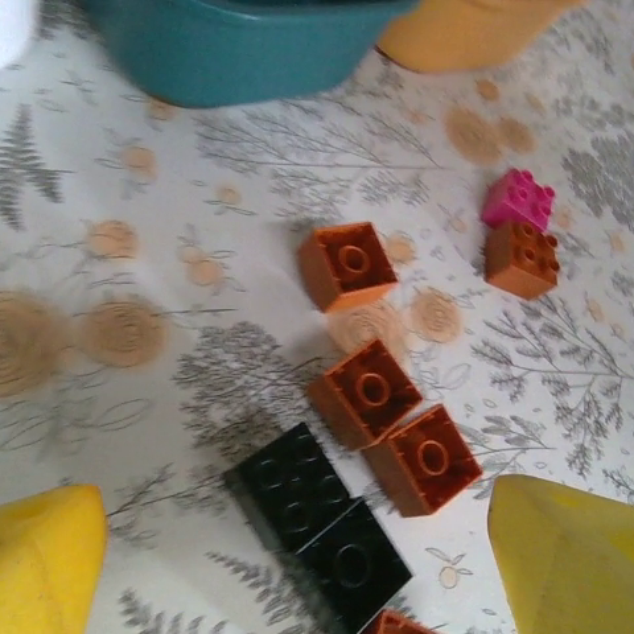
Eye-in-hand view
If one person said the orange-red lego at <363, 396> is left of the pink lego at <515, 198> and another said the pink lego at <515, 198> is left of the orange-red lego at <363, 396>, which claim would be wrong, the first claim or the second claim?
The second claim
To get the teal tray at <196, 53> centred in the shot as soon as possible, should the camera turn left or right?
Left
If the orange-red lego at <363, 396> tows the pink lego at <515, 198> behind it, which way is the pair heading in the image, left or right?
Left
